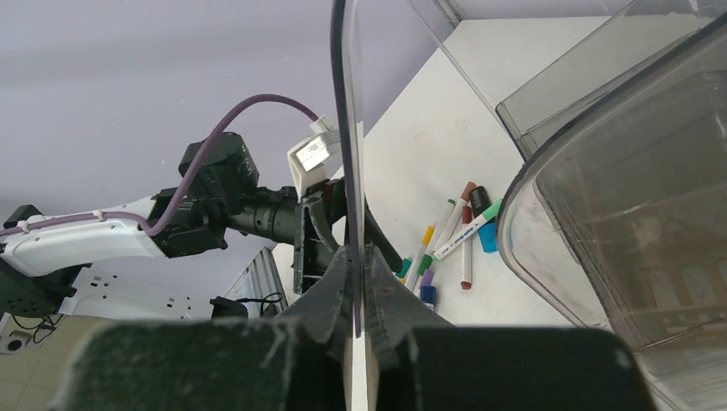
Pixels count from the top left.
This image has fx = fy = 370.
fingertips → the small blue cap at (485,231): 355mm
